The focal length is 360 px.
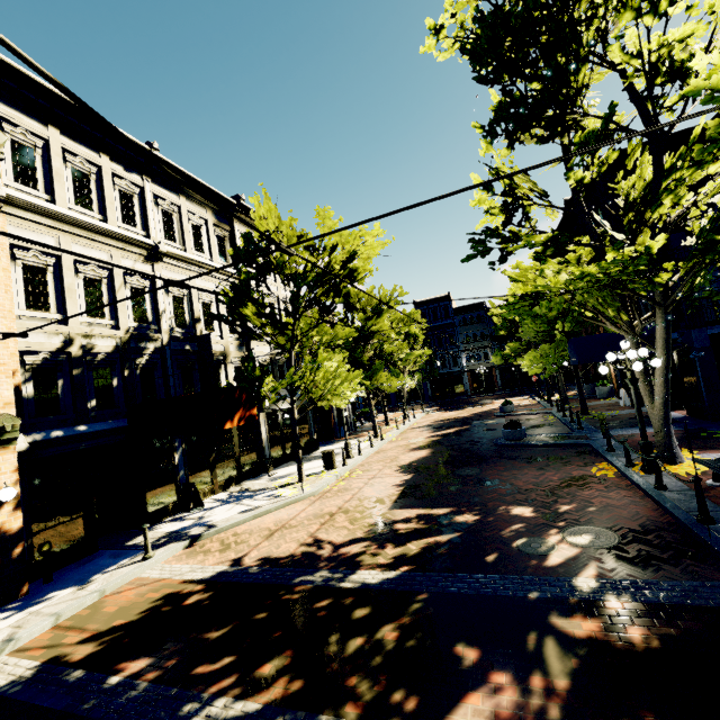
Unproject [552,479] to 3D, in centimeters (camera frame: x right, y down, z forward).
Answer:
(590, 366, 1100)

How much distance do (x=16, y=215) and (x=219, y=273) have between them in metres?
7.99

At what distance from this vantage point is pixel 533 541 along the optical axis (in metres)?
7.46

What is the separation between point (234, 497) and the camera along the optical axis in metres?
14.3

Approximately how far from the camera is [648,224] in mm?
10164

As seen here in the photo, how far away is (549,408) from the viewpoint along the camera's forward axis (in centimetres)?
2478

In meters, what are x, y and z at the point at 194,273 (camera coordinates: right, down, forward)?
(-7.40, -3.84, 16.06)

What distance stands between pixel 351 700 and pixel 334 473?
11472mm

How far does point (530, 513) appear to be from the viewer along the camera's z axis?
29.1 ft

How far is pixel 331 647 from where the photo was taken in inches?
210

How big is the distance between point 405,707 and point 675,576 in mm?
4767

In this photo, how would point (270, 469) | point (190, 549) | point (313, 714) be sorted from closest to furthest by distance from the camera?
point (313, 714) → point (190, 549) → point (270, 469)

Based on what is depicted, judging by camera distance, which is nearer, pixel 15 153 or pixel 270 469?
pixel 15 153

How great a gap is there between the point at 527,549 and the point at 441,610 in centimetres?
249

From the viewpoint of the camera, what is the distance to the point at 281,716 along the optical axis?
4312 millimetres

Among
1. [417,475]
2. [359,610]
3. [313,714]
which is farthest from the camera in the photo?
[417,475]

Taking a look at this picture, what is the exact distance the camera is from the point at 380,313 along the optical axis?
910 inches

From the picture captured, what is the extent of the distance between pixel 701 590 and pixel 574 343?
14.5 metres

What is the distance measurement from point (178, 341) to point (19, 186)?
6499mm

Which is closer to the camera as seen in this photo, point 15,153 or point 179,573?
point 179,573

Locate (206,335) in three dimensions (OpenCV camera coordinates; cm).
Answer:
(-642, -101, 1505)

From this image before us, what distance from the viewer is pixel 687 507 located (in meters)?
7.59

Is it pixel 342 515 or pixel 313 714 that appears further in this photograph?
pixel 342 515
